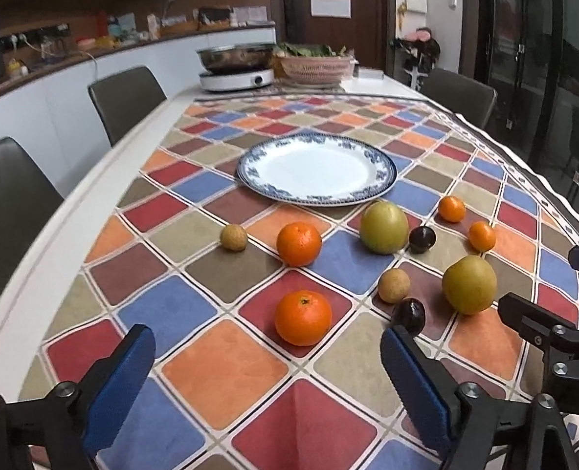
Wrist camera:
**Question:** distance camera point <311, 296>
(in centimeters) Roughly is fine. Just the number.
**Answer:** 20

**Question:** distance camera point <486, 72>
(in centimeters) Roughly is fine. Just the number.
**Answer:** 149

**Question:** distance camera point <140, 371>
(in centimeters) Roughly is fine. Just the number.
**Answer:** 9

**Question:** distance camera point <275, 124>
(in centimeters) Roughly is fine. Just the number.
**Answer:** 58

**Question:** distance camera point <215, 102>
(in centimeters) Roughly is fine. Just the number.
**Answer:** 76

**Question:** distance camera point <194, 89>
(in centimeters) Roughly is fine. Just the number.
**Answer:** 96

